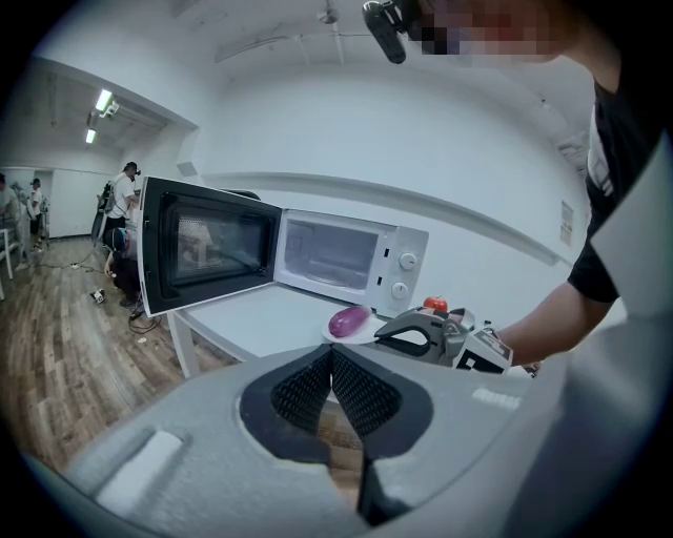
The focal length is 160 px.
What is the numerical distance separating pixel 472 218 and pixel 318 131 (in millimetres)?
1758

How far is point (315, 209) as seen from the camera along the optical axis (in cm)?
155.7

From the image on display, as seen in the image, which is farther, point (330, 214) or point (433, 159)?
point (433, 159)

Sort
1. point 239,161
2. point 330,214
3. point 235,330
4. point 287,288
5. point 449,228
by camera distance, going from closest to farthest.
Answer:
point 235,330 < point 330,214 < point 287,288 < point 449,228 < point 239,161

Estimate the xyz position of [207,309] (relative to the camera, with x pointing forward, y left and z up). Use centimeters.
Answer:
(29.1, 27.6, -9.5)

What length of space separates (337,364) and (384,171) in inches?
60.68

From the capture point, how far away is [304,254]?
0.53m

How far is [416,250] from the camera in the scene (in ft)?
1.20

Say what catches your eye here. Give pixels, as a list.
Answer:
- microwave (352, 259)

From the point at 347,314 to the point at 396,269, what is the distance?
0.19 metres

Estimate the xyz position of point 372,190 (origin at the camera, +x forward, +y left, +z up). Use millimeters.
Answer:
(1416, -379, 727)

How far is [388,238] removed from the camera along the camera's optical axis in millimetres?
411

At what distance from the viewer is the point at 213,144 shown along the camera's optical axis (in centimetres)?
153.3

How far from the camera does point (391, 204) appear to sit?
140.3 cm

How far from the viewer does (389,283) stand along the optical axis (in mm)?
399

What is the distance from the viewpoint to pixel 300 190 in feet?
5.10

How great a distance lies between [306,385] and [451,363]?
0.20m

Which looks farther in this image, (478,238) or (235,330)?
(478,238)
